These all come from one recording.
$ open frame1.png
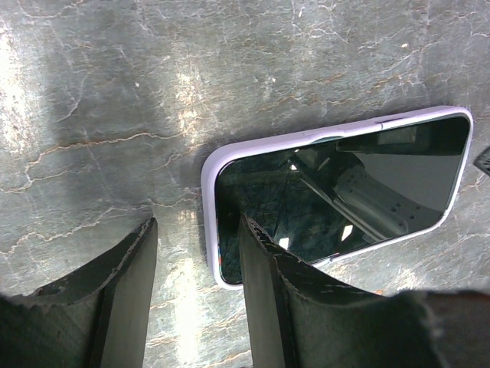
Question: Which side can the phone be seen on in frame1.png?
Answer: right

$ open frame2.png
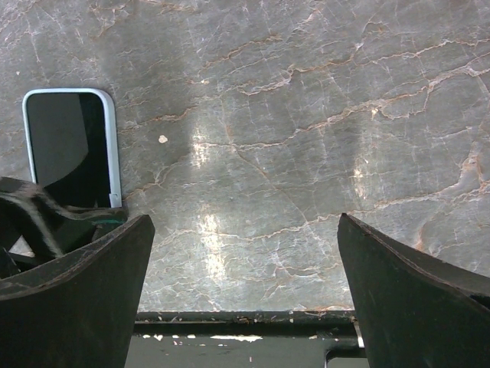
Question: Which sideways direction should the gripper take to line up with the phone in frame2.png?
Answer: left

